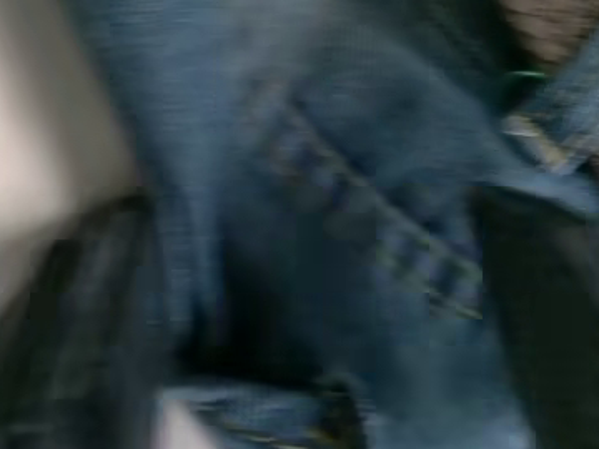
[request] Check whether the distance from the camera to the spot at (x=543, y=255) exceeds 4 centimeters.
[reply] yes
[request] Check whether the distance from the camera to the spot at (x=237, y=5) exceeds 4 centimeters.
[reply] yes
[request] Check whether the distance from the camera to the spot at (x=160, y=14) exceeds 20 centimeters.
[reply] no
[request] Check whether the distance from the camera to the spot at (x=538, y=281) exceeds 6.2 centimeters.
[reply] yes
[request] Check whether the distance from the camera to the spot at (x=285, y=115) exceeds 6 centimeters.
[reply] yes
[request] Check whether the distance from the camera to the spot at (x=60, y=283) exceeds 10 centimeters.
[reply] no
